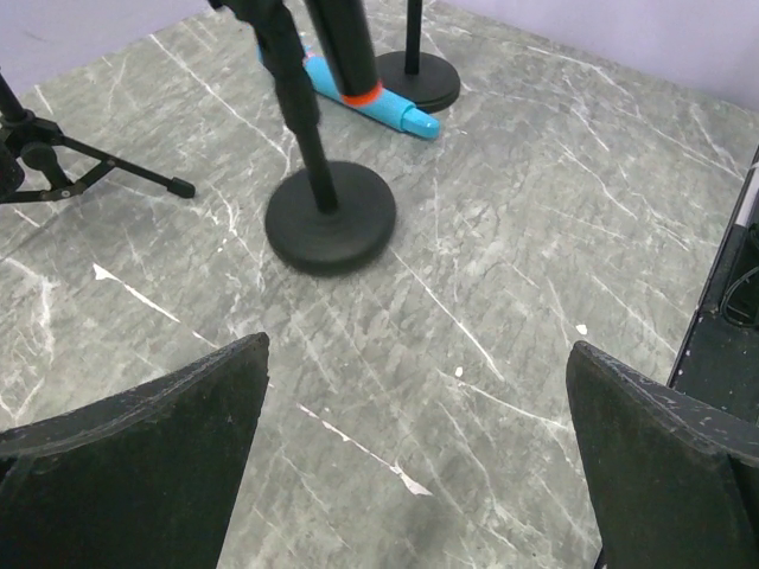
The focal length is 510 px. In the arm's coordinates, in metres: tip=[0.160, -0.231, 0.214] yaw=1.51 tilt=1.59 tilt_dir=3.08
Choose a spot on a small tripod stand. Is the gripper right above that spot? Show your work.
Small tripod stand: pixel (31, 135)
Where the gripper would land: (404, 536)
Error right in the picture ~ -0.300 m
Error up in the picture ~ 0.251 m
Picture right, in the arm's axes = (cos(yaw), sin(yaw)) = (cos(1.51), sin(1.51)) = (0.061, 0.998)
Picture up, in the arm's axes = (-sin(yaw), cos(yaw)) = (-0.998, 0.061)
Move = error right * picture right + error up * picture up = -0.300 * (0.061, 0.998) + 0.251 * (-0.998, 0.061) = (-0.269, -0.284) m
Goal = tip + move = (0.160, -0.231) + (-0.269, -0.284) = (-0.109, -0.515) m
Distance to move = sqrt((-0.269)**2 + (-0.284)**2) = 0.391 m
Lined up (within 0.02 m)? 0.391 >= 0.02, so no
